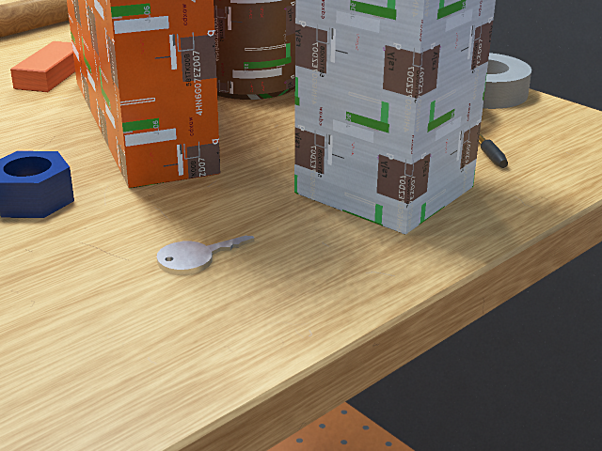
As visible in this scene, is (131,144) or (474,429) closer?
(131,144)

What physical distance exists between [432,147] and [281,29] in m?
0.189

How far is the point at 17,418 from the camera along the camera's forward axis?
31.7cm

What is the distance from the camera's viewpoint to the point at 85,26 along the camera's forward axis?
1.732 feet

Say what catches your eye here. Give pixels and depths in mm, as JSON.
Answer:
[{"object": "plug", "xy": [493, 152], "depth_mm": 508}, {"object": "block", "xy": [44, 68], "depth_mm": 603}]

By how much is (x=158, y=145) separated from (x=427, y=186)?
147 mm

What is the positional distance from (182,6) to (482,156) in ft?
0.652

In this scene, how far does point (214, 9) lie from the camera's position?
0.566 metres

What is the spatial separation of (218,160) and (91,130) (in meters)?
0.106

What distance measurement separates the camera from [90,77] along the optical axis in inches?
21.43

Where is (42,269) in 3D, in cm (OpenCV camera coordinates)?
(-12.0, 2.0, 40.6)

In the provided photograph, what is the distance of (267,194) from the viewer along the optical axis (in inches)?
18.68

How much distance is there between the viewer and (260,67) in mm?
581

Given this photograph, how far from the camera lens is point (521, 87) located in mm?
588

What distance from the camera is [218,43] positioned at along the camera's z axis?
1.891 ft

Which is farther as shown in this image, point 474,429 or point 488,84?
point 474,429

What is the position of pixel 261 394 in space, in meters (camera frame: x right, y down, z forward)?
(-0.015, 0.064, 0.330)

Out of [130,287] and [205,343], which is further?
[130,287]
